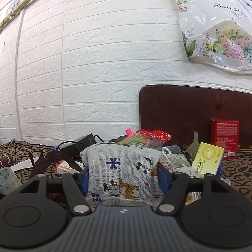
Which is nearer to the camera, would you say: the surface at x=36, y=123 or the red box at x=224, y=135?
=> the red box at x=224, y=135
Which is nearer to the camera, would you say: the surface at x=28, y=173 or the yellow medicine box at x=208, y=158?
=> the yellow medicine box at x=208, y=158
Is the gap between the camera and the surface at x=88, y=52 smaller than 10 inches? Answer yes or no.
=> no
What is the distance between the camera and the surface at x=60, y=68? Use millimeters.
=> 443 millimeters
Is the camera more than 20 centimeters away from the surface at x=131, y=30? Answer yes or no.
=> yes
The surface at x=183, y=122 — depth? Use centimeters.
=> 39.3 centimeters
